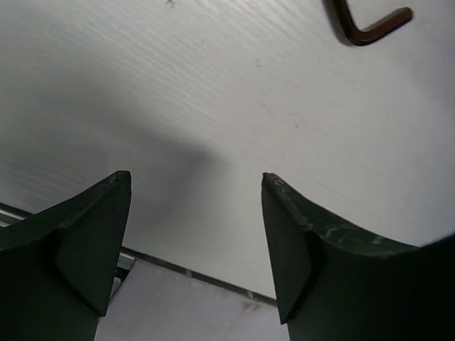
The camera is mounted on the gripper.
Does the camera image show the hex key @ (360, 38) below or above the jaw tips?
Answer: above
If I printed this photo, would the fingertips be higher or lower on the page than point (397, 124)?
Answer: lower
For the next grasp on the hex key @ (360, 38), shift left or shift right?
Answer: right
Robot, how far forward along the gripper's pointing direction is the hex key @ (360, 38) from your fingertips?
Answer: around 8 centimeters
